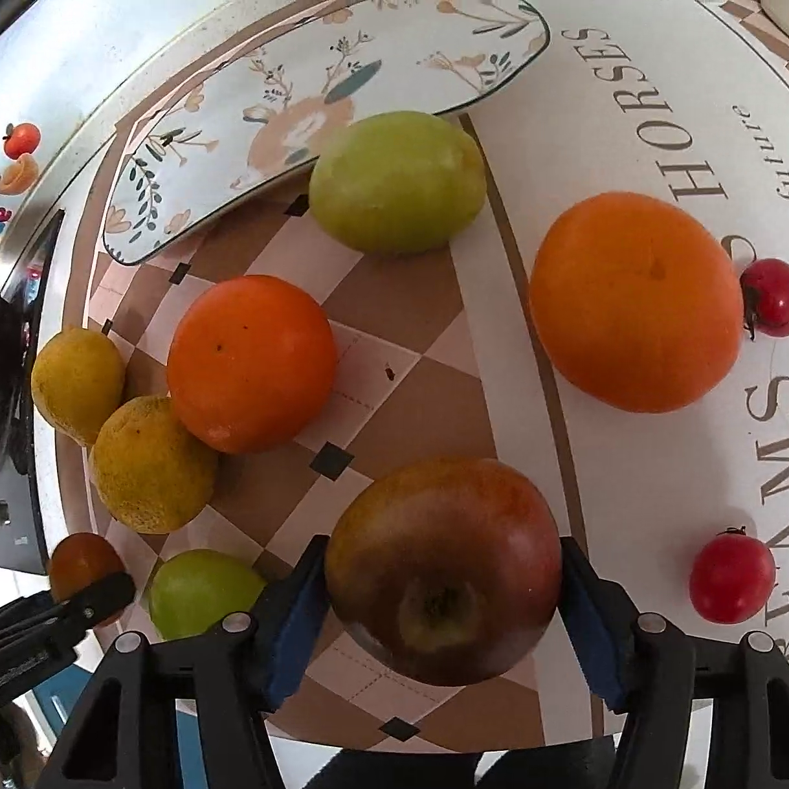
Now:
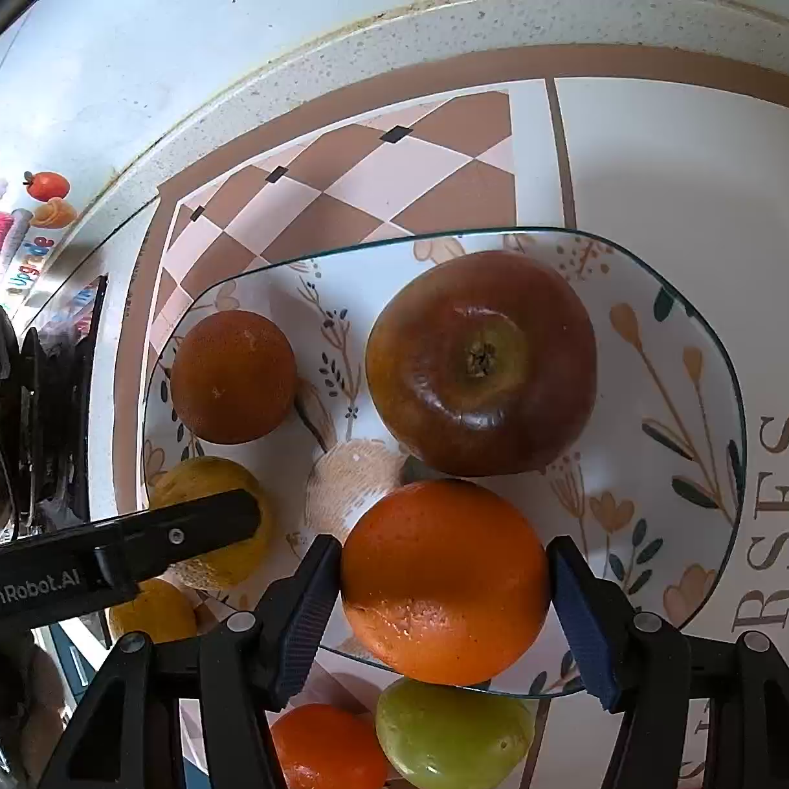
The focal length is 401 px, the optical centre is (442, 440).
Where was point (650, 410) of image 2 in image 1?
[474, 26]
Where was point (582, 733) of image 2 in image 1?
[553, 215]
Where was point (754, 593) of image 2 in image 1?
[622, 91]
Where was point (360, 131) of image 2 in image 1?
[279, 27]
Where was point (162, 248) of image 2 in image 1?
[123, 148]
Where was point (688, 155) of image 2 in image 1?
out of view
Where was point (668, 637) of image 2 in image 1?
on the gripper
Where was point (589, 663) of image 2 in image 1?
on the gripper
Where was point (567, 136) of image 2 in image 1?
out of view
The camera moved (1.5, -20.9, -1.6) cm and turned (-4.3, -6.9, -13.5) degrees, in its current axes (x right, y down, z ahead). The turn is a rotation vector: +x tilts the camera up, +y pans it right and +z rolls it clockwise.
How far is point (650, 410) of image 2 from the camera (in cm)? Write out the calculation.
Match in image 1: (474, 26)
Lens distortion: too large to triangulate
Depth ≈ 11.7 cm
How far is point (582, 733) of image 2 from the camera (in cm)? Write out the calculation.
Match in image 1: (553, 215)
Lens distortion: too large to triangulate
Depth ≈ 13.2 cm
